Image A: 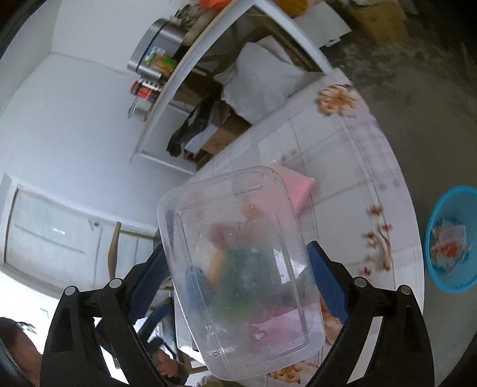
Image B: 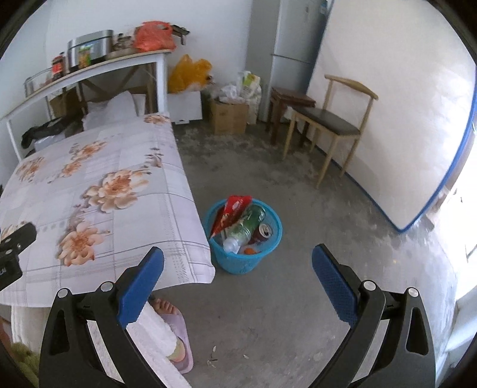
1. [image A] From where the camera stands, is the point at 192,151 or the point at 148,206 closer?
Should be the point at 192,151.
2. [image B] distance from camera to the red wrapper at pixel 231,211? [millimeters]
Roughly 602 millimetres.
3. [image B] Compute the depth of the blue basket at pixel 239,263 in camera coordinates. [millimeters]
Depth: 566 millimetres.
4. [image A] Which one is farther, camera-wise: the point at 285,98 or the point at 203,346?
That would be the point at 285,98.
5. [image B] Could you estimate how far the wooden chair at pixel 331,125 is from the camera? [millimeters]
888 millimetres, roughly.
